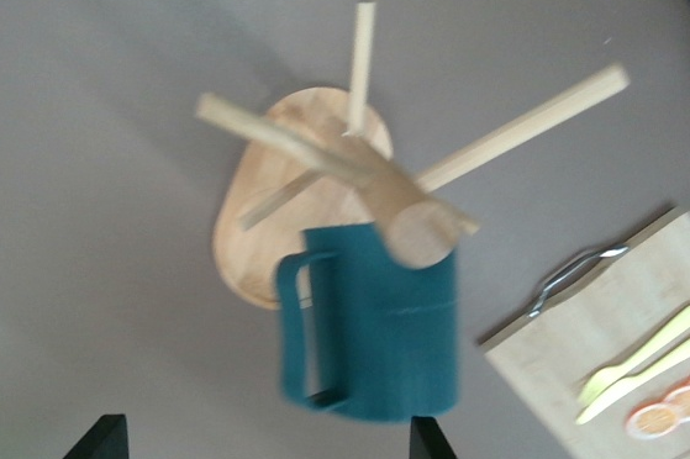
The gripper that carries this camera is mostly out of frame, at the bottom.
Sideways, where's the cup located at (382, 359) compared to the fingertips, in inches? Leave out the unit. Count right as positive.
2
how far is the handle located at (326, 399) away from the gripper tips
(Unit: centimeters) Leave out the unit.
7
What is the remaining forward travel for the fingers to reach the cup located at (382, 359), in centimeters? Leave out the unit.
6
